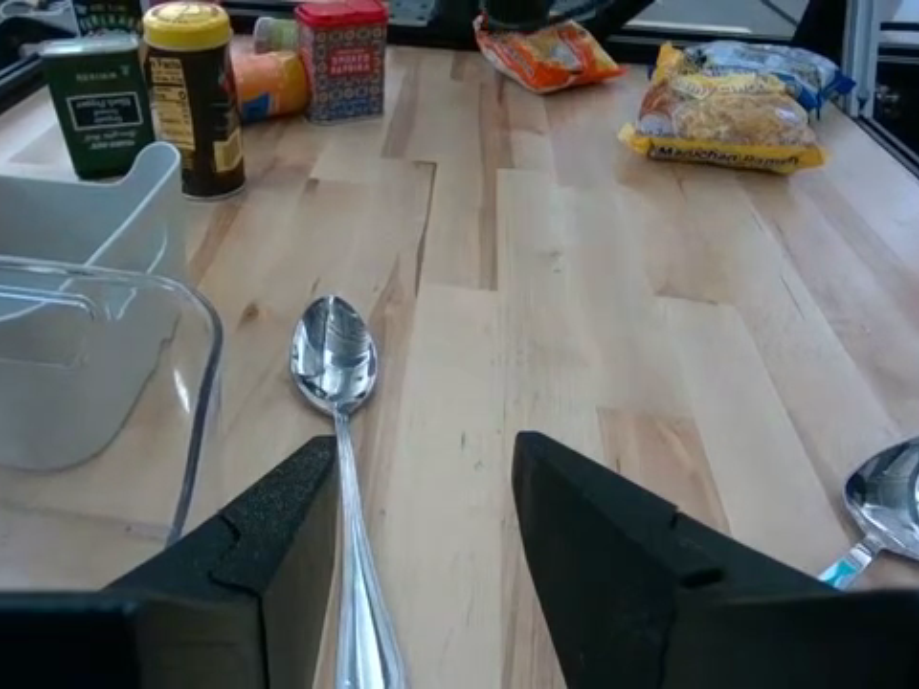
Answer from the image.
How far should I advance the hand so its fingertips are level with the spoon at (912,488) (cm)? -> Around 10.1 centimetres
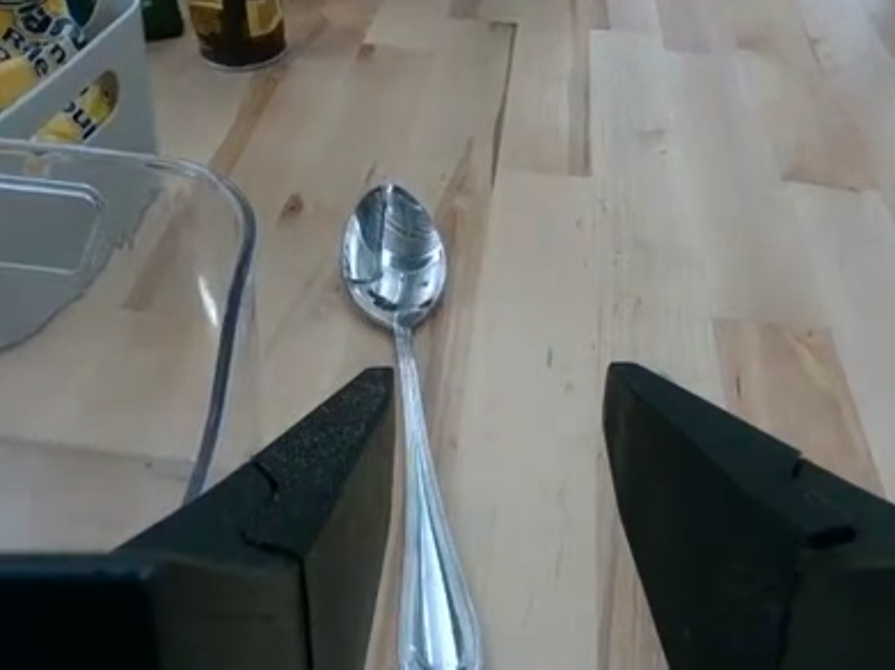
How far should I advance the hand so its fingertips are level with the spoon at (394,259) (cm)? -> Around 15.9 centimetres
